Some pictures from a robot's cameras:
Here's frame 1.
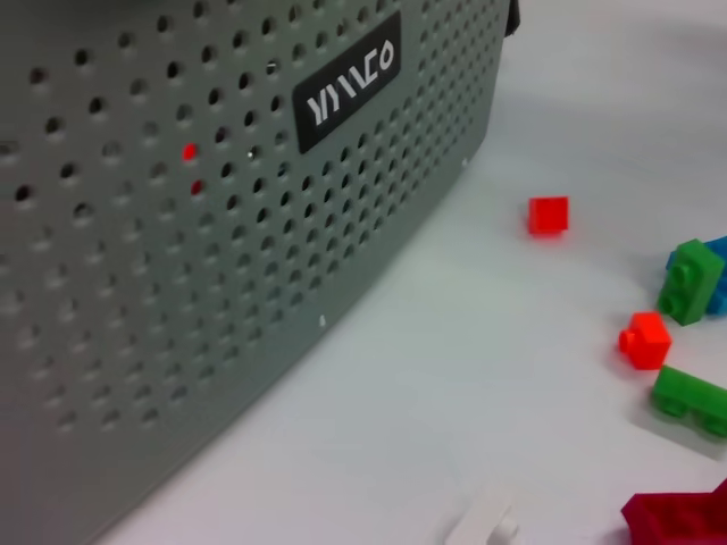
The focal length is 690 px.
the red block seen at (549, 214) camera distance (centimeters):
31.7
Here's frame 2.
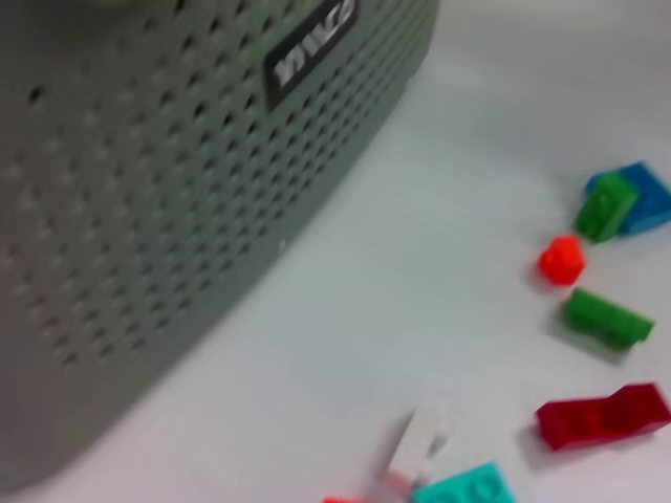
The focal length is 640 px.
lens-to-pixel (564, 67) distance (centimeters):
37.7
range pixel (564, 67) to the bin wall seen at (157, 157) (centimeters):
29.3
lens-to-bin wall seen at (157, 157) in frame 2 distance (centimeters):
16.4
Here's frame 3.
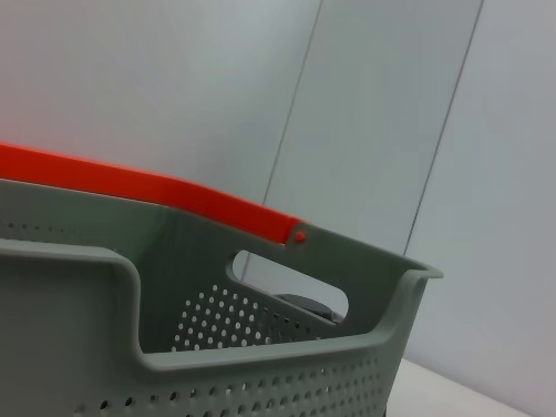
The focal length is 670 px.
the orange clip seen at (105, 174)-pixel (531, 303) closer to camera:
orange clip seen at (105, 174)
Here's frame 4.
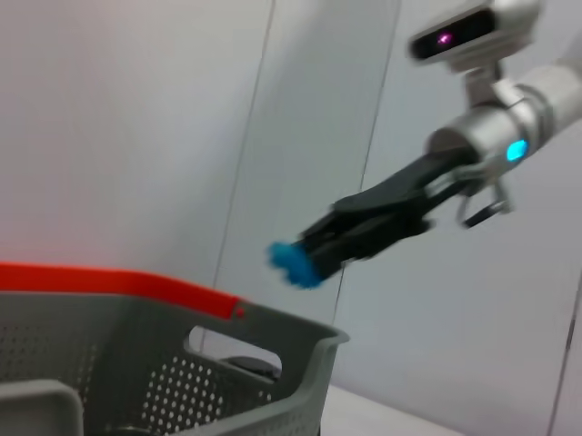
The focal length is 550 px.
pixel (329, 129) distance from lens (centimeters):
86.9
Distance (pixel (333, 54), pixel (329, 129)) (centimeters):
11.1
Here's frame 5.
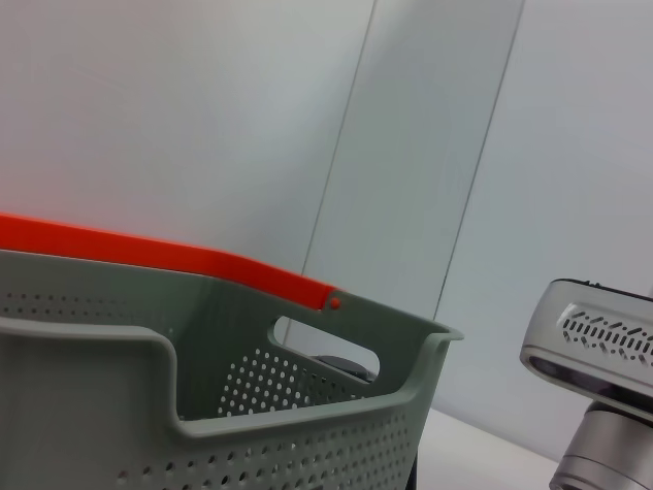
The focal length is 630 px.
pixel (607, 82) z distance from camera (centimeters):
88.9
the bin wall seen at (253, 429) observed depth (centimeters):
25.1
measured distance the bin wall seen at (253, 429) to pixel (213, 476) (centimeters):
2.4
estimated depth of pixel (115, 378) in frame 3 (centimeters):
22.0
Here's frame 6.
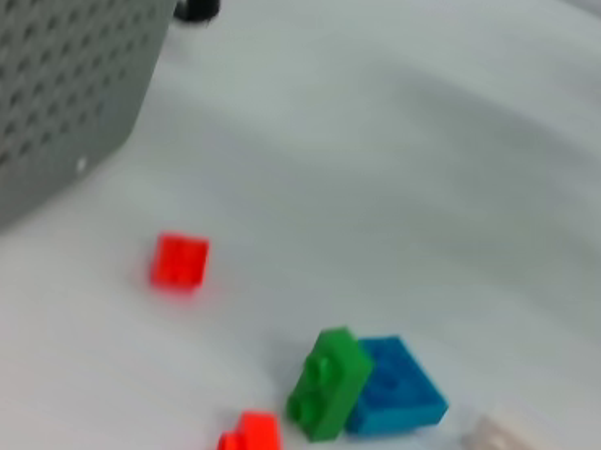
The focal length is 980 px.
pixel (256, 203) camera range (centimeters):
38.7
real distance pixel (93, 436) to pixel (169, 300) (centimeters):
6.7
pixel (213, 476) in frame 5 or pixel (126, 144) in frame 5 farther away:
pixel (126, 144) in frame 5
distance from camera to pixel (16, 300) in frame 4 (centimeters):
46.0
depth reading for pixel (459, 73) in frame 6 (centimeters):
59.0
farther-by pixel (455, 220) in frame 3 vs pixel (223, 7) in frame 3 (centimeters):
39.4
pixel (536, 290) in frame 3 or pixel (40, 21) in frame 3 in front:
pixel (40, 21) in frame 3
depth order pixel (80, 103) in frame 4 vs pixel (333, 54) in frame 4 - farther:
pixel (333, 54) in frame 4
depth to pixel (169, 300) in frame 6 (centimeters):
31.8
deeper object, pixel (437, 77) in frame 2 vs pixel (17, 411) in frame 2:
pixel (437, 77) in frame 2
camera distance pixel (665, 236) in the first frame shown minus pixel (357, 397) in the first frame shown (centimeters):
7.0
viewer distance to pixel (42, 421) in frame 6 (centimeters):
25.8
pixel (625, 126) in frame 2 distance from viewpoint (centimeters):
34.7
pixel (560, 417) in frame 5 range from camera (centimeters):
89.9
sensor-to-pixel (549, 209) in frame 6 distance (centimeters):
47.5
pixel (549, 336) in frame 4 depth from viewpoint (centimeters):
85.6
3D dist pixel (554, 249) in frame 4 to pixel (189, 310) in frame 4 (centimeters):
60.2
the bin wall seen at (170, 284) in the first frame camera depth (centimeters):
17.8
